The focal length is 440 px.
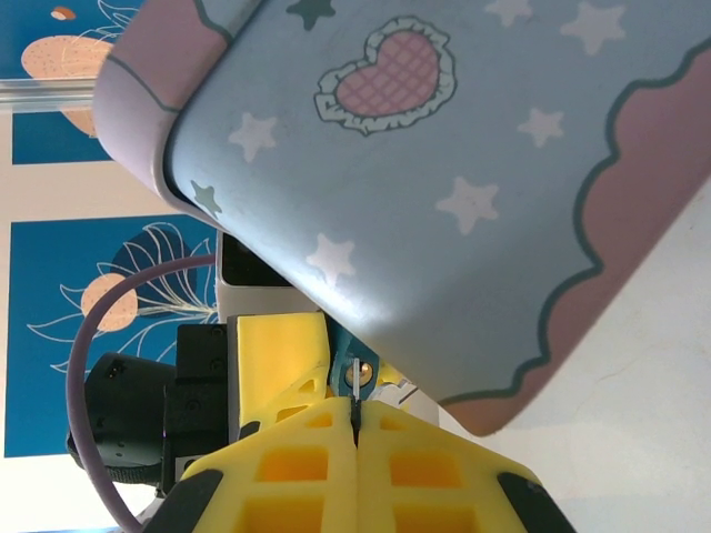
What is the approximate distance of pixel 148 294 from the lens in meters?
0.784

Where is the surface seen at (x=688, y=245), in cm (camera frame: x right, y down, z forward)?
(13.8, -0.8, 17.8)

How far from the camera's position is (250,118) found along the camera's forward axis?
0.198 ft

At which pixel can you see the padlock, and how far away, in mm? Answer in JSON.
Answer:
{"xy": [346, 358], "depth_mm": 116}

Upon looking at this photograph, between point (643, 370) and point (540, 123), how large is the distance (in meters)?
0.207

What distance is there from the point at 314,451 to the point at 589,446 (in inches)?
9.91

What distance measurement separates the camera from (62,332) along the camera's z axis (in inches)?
30.56

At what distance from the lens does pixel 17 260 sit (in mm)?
788

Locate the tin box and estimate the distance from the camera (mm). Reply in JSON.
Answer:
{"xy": [444, 167], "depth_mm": 54}

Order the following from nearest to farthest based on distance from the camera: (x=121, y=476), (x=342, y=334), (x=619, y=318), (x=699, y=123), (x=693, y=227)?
(x=699, y=123) < (x=342, y=334) < (x=693, y=227) < (x=619, y=318) < (x=121, y=476)

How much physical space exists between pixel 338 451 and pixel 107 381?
0.208m

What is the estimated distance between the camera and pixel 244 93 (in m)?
0.061

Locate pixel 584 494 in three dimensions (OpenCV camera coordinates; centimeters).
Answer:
(14.3, 14.1, 26.6)

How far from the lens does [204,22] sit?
2.39 inches

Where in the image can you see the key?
(356, 391)

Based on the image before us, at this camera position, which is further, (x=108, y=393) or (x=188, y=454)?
(x=108, y=393)

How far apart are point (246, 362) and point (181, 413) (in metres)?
0.065

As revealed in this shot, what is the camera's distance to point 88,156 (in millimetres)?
805

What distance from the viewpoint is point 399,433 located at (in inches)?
2.96
